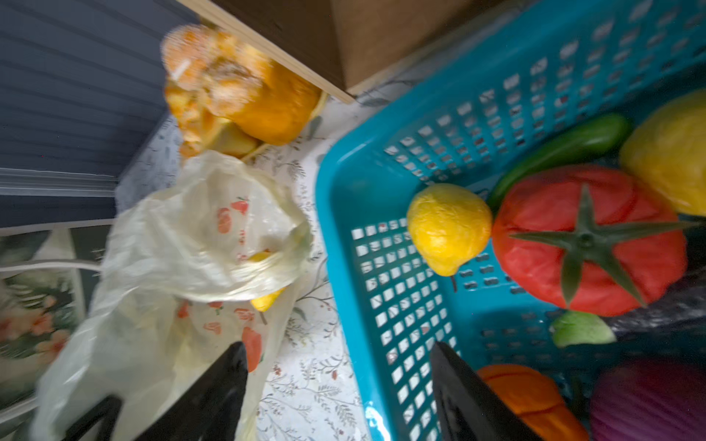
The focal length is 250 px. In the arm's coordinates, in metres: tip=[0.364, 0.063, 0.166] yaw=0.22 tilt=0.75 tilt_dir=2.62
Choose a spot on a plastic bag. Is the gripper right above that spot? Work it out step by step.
Plastic bag: pixel (179, 280)
Spot straight below the gripper: (426, 284)
Offset right in the image ~ -0.138 m
Offset up in the image ~ 0.008 m
Image right, in the arm's axes = (cos(yaw), sin(yaw)) = (cos(0.22), sin(0.22)) = (0.976, 0.218)
Image up, in the arm's axes = (-sin(yaw), cos(yaw)) = (-0.218, 0.976)
Move = offset right * image right + offset up * image up = -0.138 * (0.976, 0.218) + 0.008 * (-0.218, 0.976) = (-0.136, -0.022) m
Target = tip + move = (0.364, 0.063) + (-0.136, -0.022) = (0.228, 0.041) m
Length of the move = sqrt((-0.136)**2 + (-0.022)**2) = 0.138 m
Lined up (within 0.02 m)? 0.138 >= 0.02, so no
